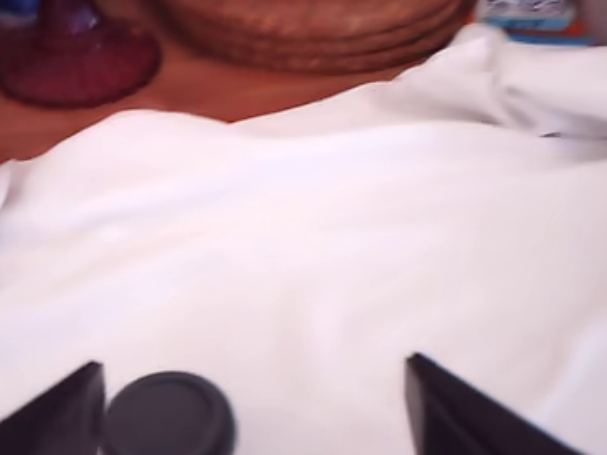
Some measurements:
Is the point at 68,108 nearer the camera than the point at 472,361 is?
no
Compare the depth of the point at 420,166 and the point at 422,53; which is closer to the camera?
Closer: the point at 420,166
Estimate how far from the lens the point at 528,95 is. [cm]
Close to 34.3 cm.
